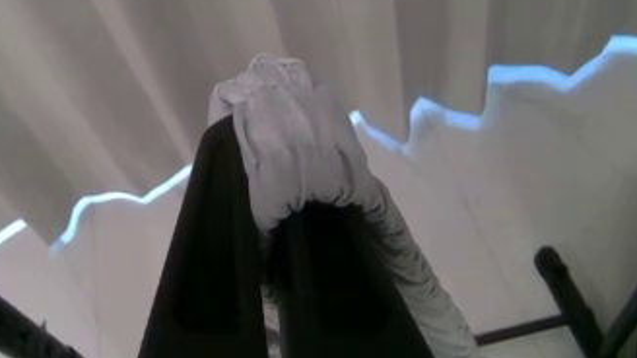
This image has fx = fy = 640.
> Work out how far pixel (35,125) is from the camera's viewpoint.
approx. 1179 millimeters
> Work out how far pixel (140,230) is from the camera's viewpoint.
approx. 1392 millimeters
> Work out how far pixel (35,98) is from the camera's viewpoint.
approx. 1117 millimeters
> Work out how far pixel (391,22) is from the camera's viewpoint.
approx. 1147 millimeters
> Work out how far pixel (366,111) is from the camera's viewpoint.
approx. 1397 millimeters
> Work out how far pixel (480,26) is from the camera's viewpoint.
approx. 1215 millimeters
